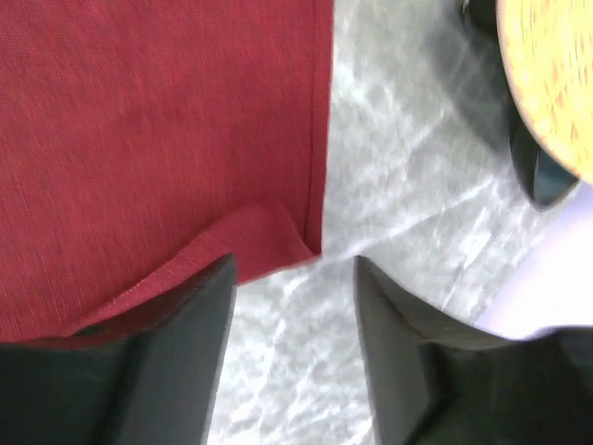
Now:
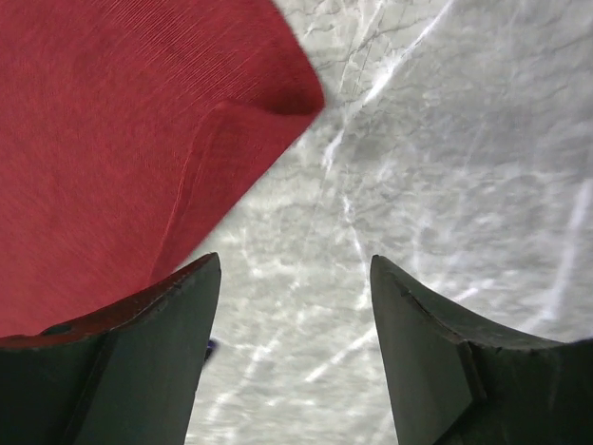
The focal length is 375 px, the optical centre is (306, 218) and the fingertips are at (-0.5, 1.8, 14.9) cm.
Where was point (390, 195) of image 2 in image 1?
[313, 329]
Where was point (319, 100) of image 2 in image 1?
[318, 246]
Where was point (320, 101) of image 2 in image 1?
[318, 247]
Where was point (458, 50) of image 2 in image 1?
[400, 252]
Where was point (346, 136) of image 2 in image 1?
[312, 278]
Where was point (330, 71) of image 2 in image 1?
[330, 231]
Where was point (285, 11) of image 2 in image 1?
[327, 178]
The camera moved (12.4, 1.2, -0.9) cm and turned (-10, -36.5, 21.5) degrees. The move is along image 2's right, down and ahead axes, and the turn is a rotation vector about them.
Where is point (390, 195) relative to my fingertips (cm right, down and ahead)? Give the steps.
In image 1: (313, 329)
Lens distortion: small
Without the rotation = (313, 329) rotated by (10, 36.5, -21.5) degrees = (626, 215)
Disparity in x = 626 - 390 = 236 px
Pixels from centre = 626 - 306 = 320 px
Depth = (focal length * move right - pixels from centre * move ahead) / disparity = (375 * 12.4 - 320 * (-0.9)) / 236 = (4650 - (-288)) / 236 = 4938 / 236 = 20.9 cm
Right of the camera = (x - centre x) * depth / focal length = (390 - 306) * 20.9 / 375 = 4.7 cm
Down from the camera = (y - centre y) * depth / focal length = (195 - 218) * 20.9 / 375 = -1.3 cm
From the fingertips = (right, down, depth) - fingertips = (4.7, -1.3, 20.9) - (-0.5, 1.8, 14.9) = (5.2, -3.1, 6.0) cm
Between the fingers? no
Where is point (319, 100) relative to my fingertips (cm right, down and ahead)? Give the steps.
In image 1: (318, 246)
Lens distortion: small
Without the rotation = (318, 246) rotated by (10, 36.5, -21.5) degrees = (596, 115)
Disparity in x = 596 - 319 = 277 px
Pixels from centre = 596 - 306 = 290 px
Depth = (focal length * move right - pixels from centre * move ahead) / disparity = (375 * 12.4 - 290 * (-0.9)) / 277 = (4650 - (-261)) / 277 = 4911 / 277 = 17.7 cm
Right of the camera = (x - centre x) * depth / focal length = (319 - 306) * 17.7 / 375 = 0.6 cm
Down from the camera = (y - centre y) * depth / focal length = (100 - 218) * 17.7 / 375 = -5.6 cm
From the fingertips = (right, down, depth) - fingertips = (0.6, -5.6, 17.7) - (-0.5, 1.8, 14.9) = (1.1, -7.4, 2.8) cm
Between the fingers? no
